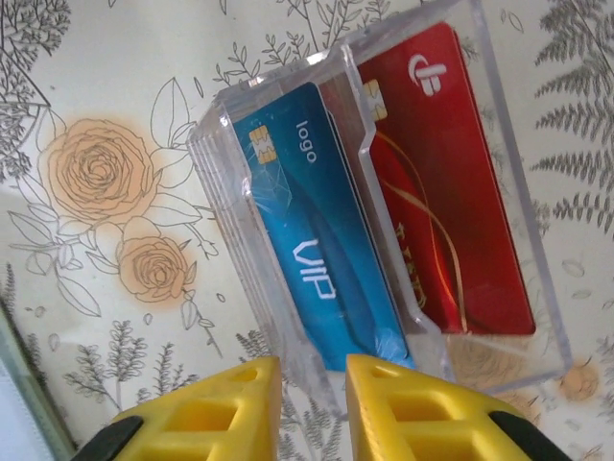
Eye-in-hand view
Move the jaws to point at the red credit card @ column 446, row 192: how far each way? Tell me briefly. Roughly 3.7 cm to the right and 3.7 cm up.
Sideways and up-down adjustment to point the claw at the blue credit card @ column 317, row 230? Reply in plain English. 0.1 cm to the right and 2.4 cm up, then it's aligned.
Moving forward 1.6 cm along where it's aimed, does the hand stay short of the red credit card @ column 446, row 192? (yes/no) Yes.
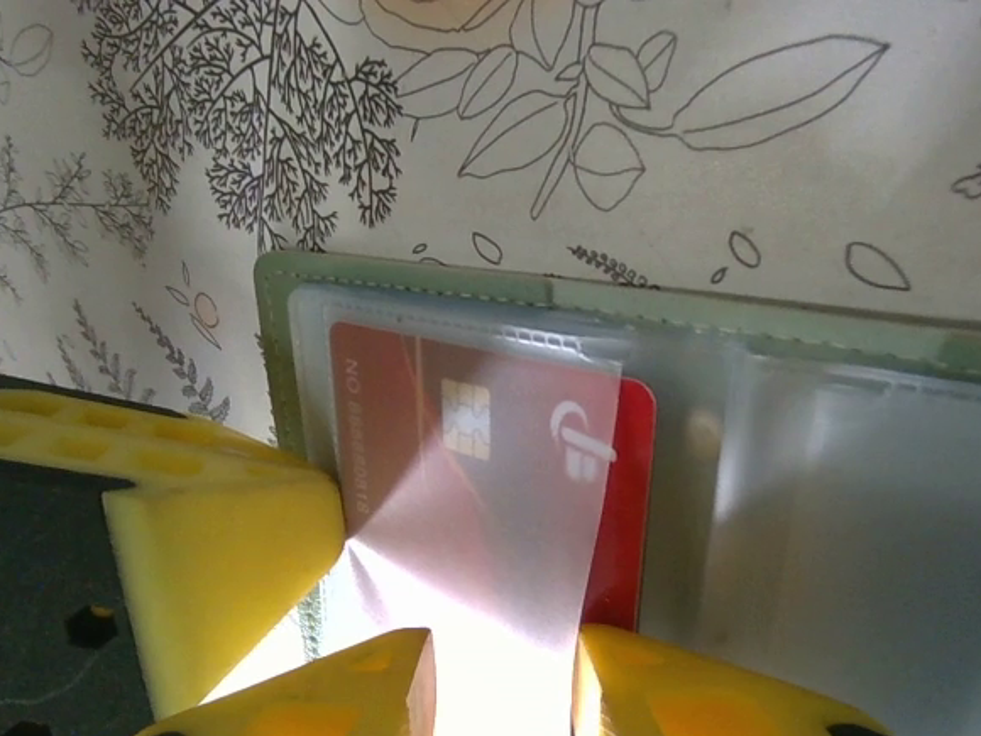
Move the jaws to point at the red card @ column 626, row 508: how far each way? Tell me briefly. Roughly 1.6 cm to the right and 2.2 cm up.
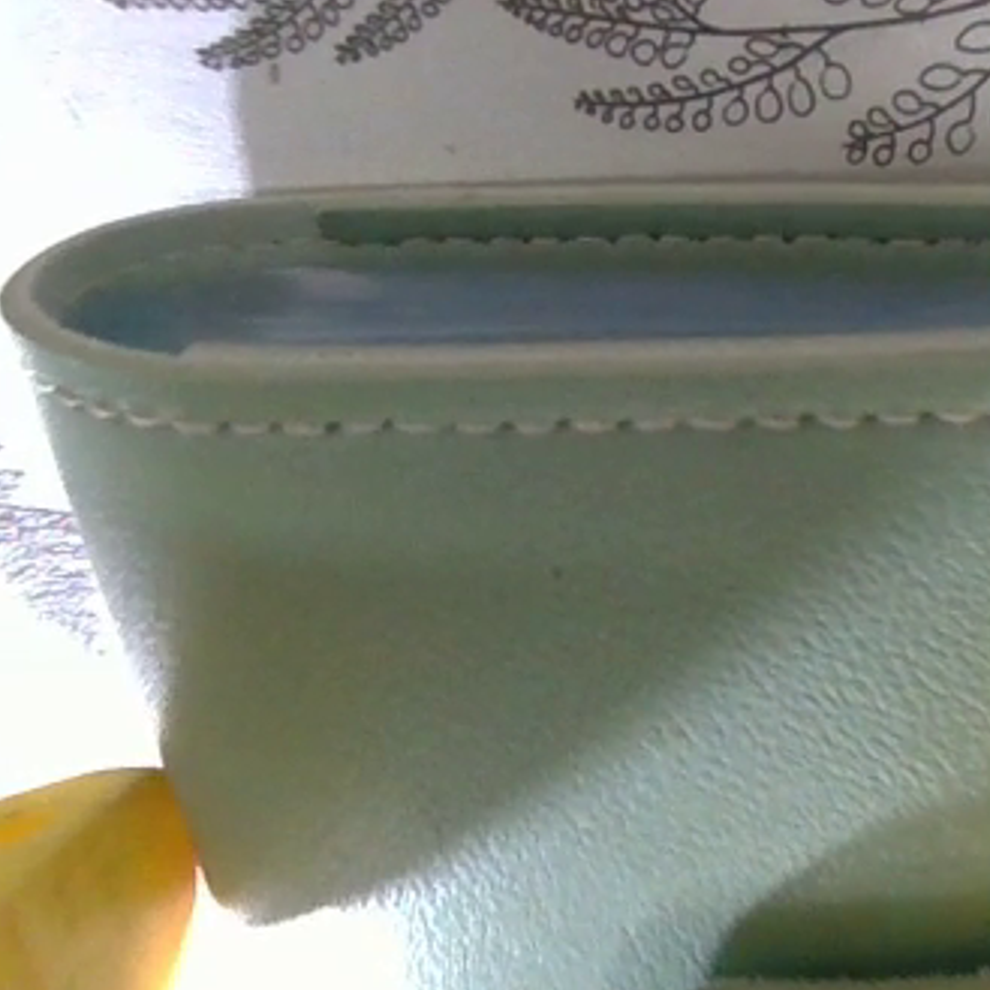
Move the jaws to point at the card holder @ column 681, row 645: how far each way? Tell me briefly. Roughly 0.0 cm to the right and 2.9 cm up.
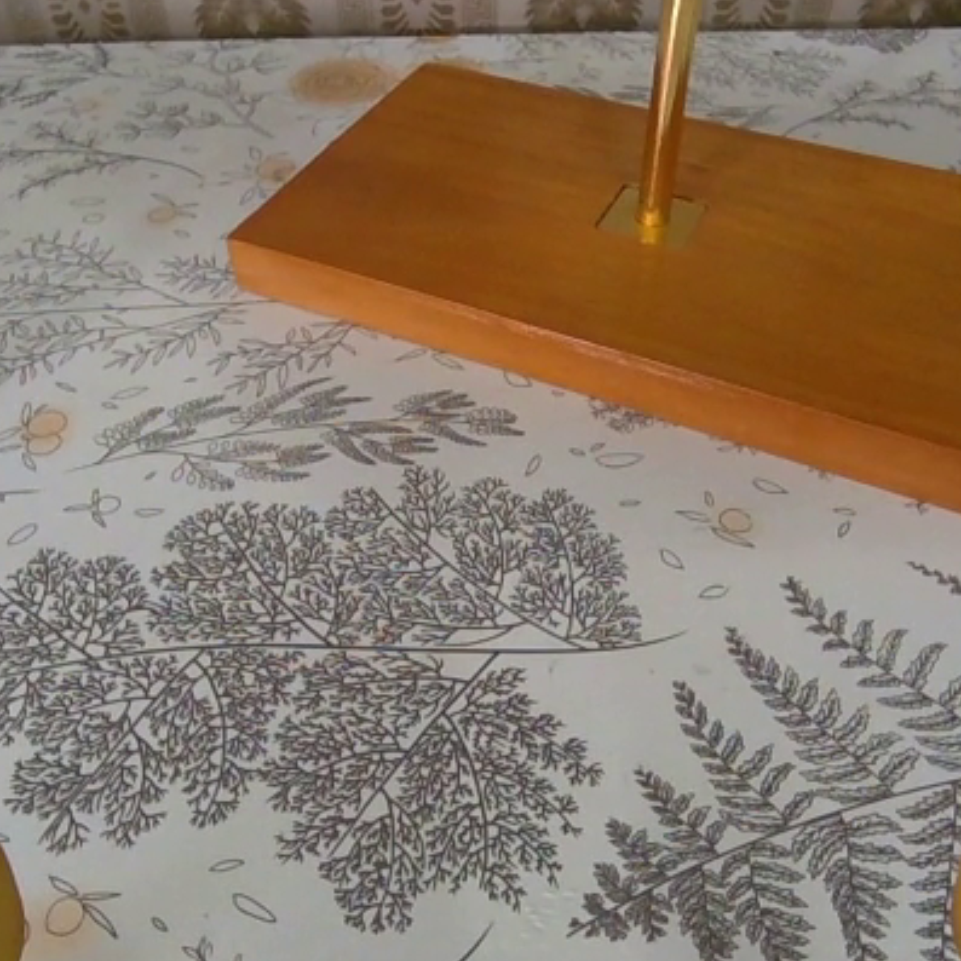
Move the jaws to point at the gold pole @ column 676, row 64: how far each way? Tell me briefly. Roughly 5.1 cm to the right and 7.6 cm up.
